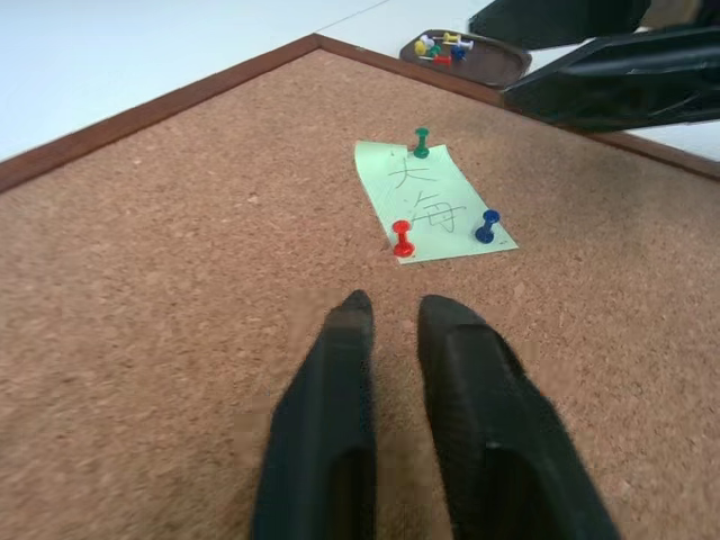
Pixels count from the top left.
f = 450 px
Looking at this photo, what's the depth of the pale green note near (434, 204)?
~191 millimetres
Is the separation between the point at (685, 362) and the camera under 300 millimetres?
yes
Guess how far the point at (686, 421) is from the lens.
~129 millimetres
Please tell me the depth of the point at (93, 366) as seen from the camera.
~124 millimetres
